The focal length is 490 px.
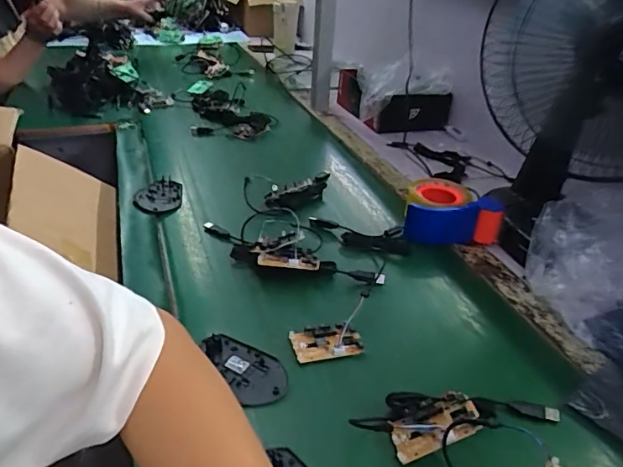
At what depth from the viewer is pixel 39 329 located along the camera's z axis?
26.0 cm

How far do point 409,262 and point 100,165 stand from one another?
732 millimetres

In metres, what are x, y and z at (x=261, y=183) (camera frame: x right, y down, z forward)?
(-0.084, -0.084, 0.824)

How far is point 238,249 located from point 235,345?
0.569 feet

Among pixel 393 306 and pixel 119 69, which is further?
pixel 119 69

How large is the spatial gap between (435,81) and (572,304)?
0.756 metres

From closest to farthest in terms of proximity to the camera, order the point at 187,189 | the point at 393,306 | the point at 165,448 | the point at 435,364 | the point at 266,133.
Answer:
the point at 165,448
the point at 435,364
the point at 393,306
the point at 187,189
the point at 266,133

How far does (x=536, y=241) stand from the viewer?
70.4 cm

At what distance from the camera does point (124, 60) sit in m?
1.457

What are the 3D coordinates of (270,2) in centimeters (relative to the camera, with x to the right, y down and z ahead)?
(-17.6, -100.0, 213.1)

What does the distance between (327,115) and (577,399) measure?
3.036 ft

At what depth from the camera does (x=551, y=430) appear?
48.1 centimetres

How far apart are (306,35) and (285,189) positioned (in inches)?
60.12

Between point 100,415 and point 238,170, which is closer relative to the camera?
point 100,415

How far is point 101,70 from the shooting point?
1346 mm

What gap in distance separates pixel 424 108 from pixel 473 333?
737 mm

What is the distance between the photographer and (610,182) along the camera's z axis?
67.6 cm

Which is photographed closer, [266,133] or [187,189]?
[187,189]

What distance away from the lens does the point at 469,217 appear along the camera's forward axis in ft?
2.474

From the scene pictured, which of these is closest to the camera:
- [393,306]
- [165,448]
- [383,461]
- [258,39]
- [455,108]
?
[165,448]

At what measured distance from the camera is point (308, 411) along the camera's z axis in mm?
478

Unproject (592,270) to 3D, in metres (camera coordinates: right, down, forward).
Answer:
(0.343, 0.045, 0.601)

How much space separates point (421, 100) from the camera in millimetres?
1169
